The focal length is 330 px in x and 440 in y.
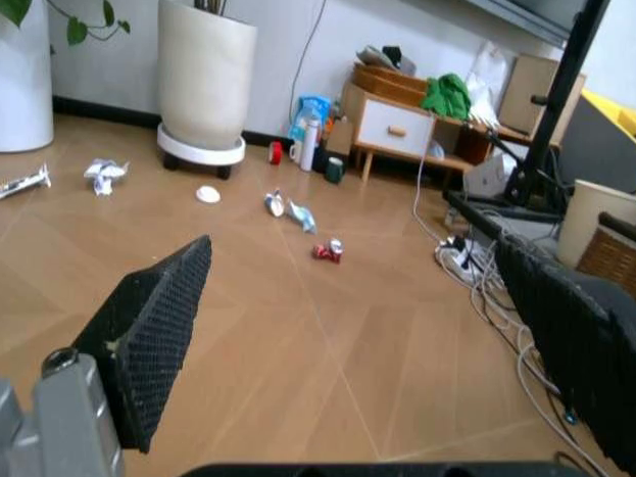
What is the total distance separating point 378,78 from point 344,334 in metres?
1.29

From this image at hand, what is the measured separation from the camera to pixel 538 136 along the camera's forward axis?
1.75 m

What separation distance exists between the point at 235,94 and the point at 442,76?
1.60 meters

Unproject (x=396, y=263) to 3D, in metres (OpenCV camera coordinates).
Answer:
(0.316, 0.073, 1.324)

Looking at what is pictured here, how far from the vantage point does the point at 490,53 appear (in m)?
2.37

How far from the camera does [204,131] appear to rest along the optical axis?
137.2cm

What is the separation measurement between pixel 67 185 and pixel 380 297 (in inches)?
44.37

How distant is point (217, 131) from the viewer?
1395mm

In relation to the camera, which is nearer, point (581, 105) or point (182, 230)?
point (182, 230)

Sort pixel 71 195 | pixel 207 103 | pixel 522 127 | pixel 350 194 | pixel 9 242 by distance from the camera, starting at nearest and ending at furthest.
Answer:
pixel 9 242 < pixel 71 195 < pixel 207 103 < pixel 350 194 < pixel 522 127

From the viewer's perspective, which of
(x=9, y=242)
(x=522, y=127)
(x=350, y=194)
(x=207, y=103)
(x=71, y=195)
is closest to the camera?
(x=9, y=242)

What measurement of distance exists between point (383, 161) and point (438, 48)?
26.69 inches

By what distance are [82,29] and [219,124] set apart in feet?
1.74

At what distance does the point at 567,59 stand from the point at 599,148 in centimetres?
117.2

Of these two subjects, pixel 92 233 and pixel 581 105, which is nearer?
pixel 92 233

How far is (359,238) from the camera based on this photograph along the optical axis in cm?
140.3

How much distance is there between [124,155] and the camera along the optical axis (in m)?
1.43

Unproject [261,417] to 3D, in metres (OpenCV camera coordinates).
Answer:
(-0.115, 0.272, 0.661)

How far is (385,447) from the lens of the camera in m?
0.68

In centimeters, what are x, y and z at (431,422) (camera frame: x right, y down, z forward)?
(26.5, 32.3, 76.1)

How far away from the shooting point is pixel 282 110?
200.4 centimetres

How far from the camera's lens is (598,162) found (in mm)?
2424

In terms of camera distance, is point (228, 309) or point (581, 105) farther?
point (581, 105)
